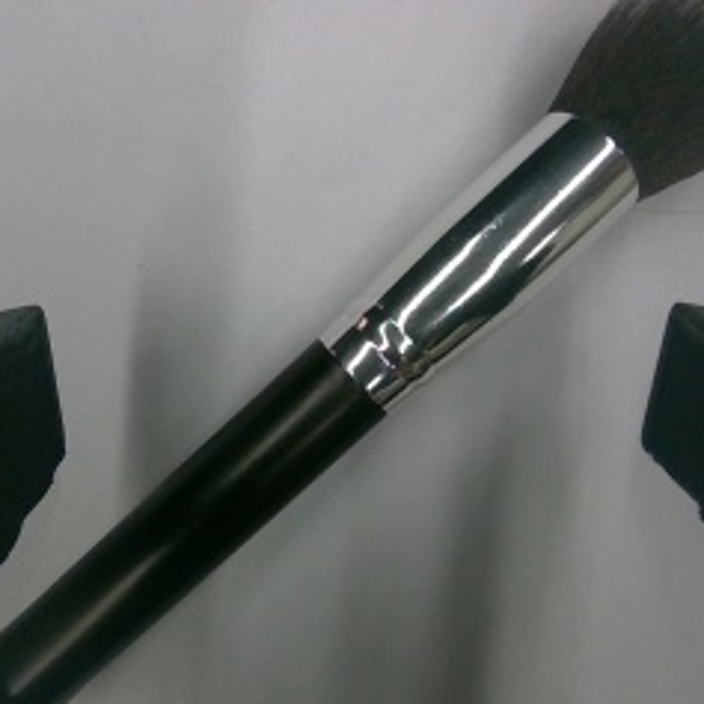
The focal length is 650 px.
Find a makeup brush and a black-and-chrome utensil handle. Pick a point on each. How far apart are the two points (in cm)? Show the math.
Makeup brush: at (693, 66), depth ≈ 9.1 cm
Black-and-chrome utensil handle: at (313, 411), depth ≈ 9.9 cm
Gap in the image plane ≈ 7.4 cm
Depth gap = 9.9 - 9.1 = 0.8 cm
Total distance = sqrt(gap in the image plane^2 + depth gap^2) = sqrt(7.4^2 + 0.8^2) = 7.4 cm
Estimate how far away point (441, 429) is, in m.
0.12
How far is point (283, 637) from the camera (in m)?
0.12
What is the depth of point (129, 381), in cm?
11.4
